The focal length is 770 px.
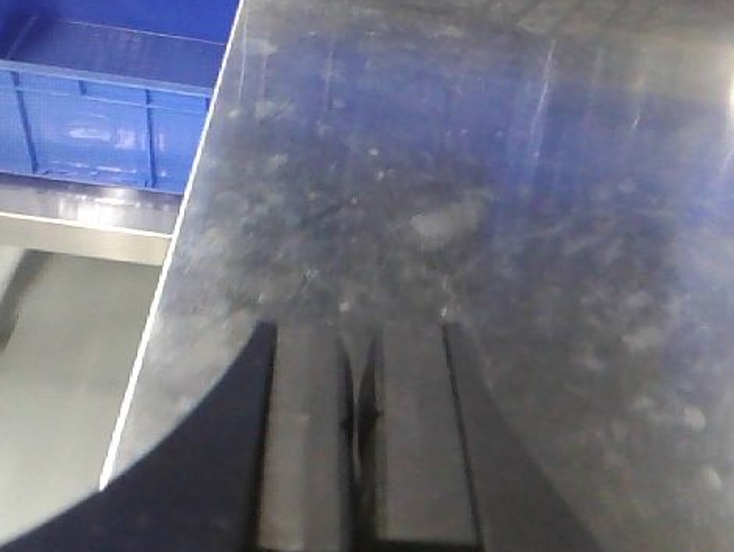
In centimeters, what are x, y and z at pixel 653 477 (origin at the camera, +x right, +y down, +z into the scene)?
(11.3, 7.9, 32.3)

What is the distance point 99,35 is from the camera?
106.0 cm

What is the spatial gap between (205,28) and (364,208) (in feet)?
2.567

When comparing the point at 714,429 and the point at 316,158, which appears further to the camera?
the point at 316,158

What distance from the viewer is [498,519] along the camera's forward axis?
7.8 centimetres

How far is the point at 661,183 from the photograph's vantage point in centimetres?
43.7

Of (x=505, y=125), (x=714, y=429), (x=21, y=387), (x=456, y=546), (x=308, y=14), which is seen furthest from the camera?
(x=21, y=387)

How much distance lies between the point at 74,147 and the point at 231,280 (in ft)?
1.926

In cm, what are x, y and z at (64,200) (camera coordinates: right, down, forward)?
(-34.4, -8.5, 86.9)

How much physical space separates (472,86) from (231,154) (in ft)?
0.521

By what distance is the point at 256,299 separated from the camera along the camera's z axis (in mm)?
349

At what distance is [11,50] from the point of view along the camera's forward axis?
39.93 inches

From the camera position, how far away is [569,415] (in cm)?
33.7

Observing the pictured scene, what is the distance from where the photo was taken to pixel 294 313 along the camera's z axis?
346mm

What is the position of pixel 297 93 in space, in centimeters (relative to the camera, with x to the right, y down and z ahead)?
(-4.0, -10.6, 44.2)

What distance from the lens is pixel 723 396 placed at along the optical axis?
1.162 feet

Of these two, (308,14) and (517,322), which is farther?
(308,14)

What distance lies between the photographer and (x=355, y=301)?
355mm

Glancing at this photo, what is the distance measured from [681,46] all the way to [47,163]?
67.7 cm

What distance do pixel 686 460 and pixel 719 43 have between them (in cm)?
33.7

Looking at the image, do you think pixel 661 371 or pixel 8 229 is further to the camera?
pixel 8 229

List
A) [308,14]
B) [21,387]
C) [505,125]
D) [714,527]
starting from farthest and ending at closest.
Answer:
[21,387] > [308,14] > [505,125] > [714,527]
